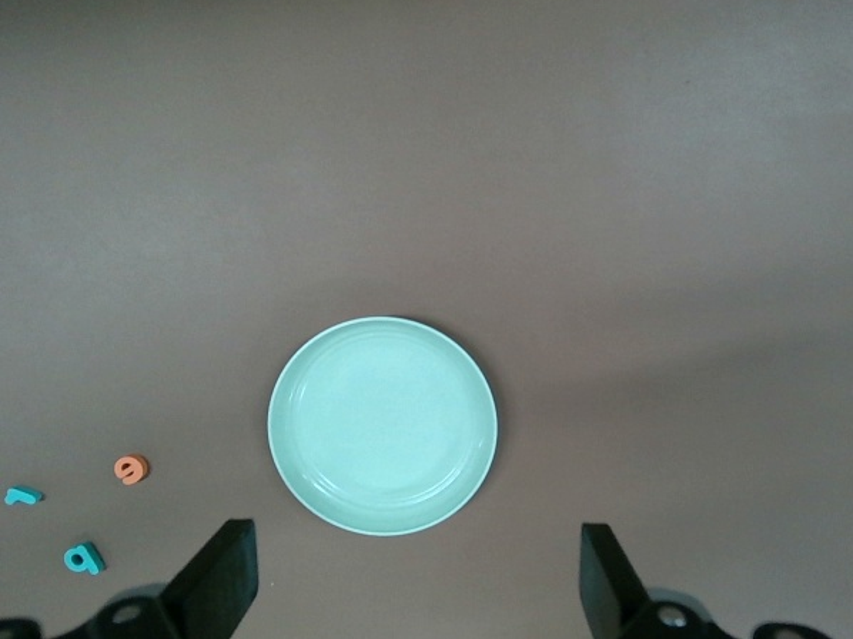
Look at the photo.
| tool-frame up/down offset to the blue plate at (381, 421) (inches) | down by 2.2 |
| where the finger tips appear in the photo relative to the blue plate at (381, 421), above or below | below |
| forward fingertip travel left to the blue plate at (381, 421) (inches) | 12.9 |
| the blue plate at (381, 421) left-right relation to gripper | left |
